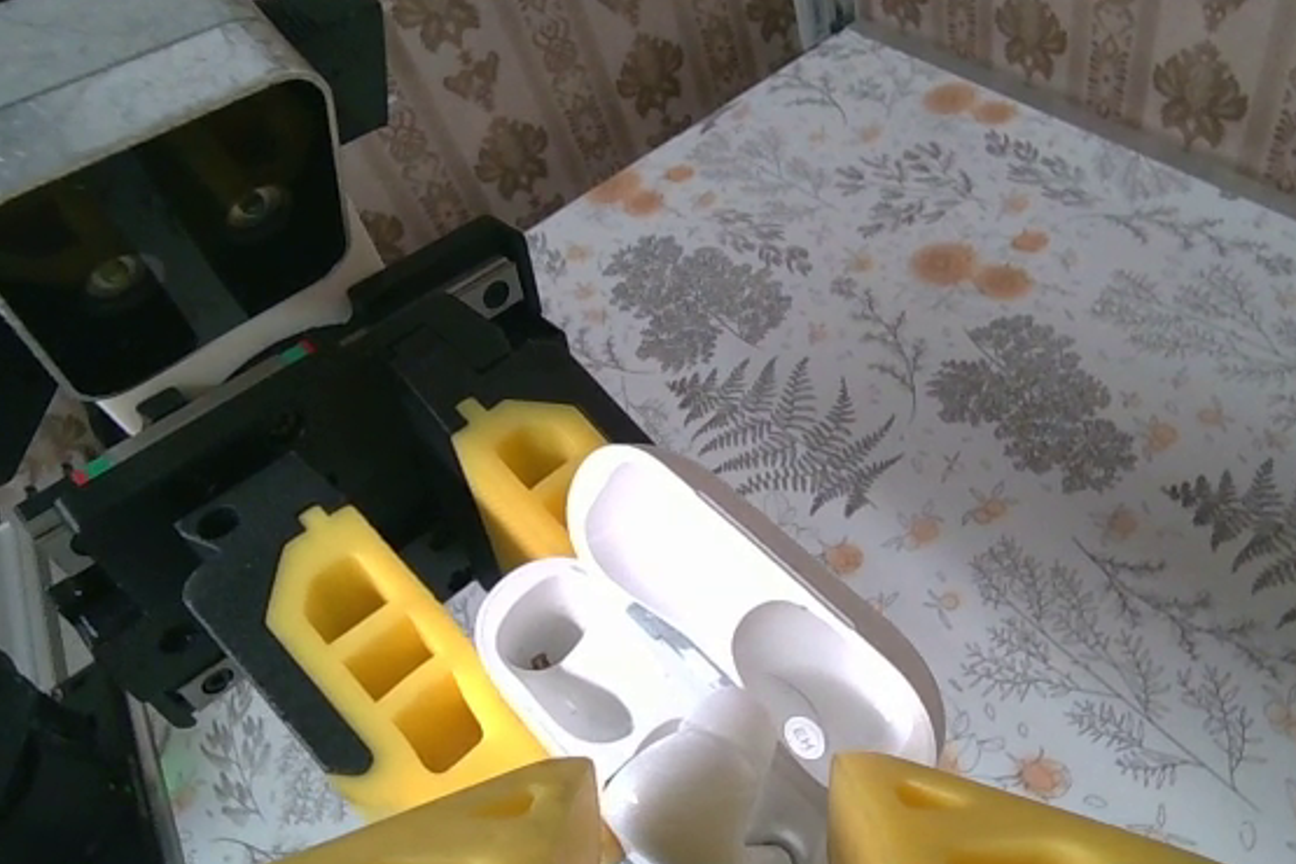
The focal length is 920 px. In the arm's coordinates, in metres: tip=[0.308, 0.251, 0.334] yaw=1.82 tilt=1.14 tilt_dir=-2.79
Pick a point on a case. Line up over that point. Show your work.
Case: at (683, 601)
Going straight down, the gripper lands at: (744, 840)
Offset right in the image: about -0.006 m
Offset up in the image: about 0.029 m
Image right, in the arm's axes = (cos(yaw), sin(yaw)) = (cos(1.82), sin(1.82)) = (-0.247, 0.969)
Image up, in the arm's axes = (-sin(yaw), cos(yaw)) = (-0.969, -0.247)
Move = offset right * image right + offset up * image up = -0.006 * (-0.247, 0.969) + 0.029 * (-0.969, -0.247) = (-0.027, -0.013) m
Goal = tip + move = (0.308, 0.251) + (-0.027, -0.013) = (0.281, 0.238) m
Distance to move = sqrt((-0.027)^2 + (-0.013)^2) = 0.030 m
Already lined up (within 0.02 m)? 0.030 >= 0.02, so no
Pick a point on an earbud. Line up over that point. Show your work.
Earbud: at (683, 799)
Going straight down, the gripper lands at: (744, 840)
Offset right in the image: about -0.006 m
Offset up in the image: about 0.004 m
Image right, in the arm's axes = (cos(yaw), sin(yaw)) = (cos(1.82), sin(1.82)) = (-0.247, 0.969)
Image up, in the arm's axes = (-sin(yaw), cos(yaw)) = (-0.969, -0.247)
Move = offset right * image right + offset up * image up = -0.006 * (-0.247, 0.969) + 0.004 * (-0.969, -0.247) = (-0.002, -0.007) m
Goal = tip + move = (0.308, 0.251) + (-0.002, -0.007) = (0.306, 0.244) m
Distance to move = sqrt((-0.002)^2 + (-0.007)^2) = 0.007 m
Already lined up (within 0.02 m)? 0.007 < 0.02, so yes
